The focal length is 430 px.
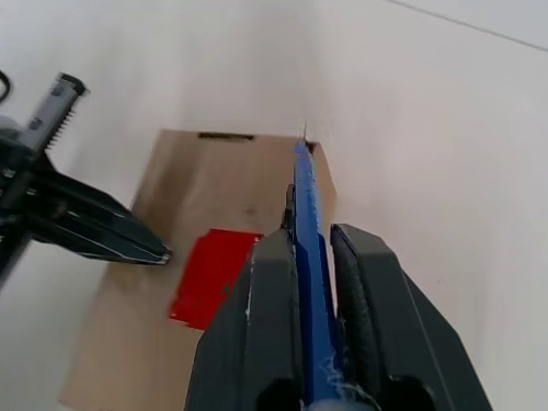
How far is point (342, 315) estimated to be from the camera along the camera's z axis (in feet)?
0.240

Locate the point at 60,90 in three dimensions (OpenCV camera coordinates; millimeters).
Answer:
(-108, -58, 222)

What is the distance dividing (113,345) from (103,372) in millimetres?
12

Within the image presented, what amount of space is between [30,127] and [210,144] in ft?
0.285

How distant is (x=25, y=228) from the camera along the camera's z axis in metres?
0.211

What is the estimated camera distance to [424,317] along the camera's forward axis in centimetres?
6.6

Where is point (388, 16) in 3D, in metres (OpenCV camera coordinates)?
(0.085, -0.140, 0.316)

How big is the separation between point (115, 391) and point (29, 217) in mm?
91

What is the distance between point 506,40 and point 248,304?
0.293 meters

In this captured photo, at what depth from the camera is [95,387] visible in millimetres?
193

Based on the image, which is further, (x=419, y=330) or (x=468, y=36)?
(x=468, y=36)

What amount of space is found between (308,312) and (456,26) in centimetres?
29.3

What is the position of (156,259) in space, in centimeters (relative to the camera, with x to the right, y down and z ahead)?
(-5.3, 2.4, 19.9)

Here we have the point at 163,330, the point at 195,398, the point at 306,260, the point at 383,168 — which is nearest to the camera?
the point at 195,398

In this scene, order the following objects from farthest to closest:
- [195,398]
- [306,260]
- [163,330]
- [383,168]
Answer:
[383,168] → [163,330] → [306,260] → [195,398]

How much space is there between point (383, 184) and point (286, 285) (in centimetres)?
20.7

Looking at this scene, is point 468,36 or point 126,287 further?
point 468,36

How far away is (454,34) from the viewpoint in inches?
11.55

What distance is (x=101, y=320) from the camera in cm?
20.5

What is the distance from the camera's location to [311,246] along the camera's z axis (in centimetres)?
8.4

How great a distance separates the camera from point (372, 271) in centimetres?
7.2

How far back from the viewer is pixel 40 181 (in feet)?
0.694

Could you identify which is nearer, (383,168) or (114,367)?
(114,367)
